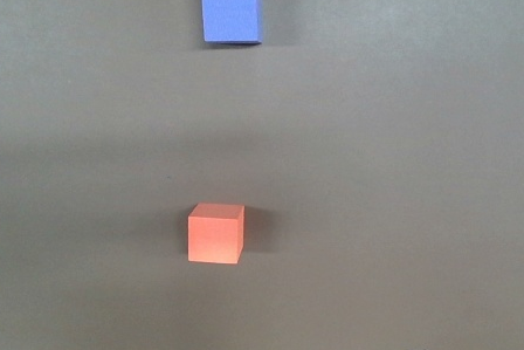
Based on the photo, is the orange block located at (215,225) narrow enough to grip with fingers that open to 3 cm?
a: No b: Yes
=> a
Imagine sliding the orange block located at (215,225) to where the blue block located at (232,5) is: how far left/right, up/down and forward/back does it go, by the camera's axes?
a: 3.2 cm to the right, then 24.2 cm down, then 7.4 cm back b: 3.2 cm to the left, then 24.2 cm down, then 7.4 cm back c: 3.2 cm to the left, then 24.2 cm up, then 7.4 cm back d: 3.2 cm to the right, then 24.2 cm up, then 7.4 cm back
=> d
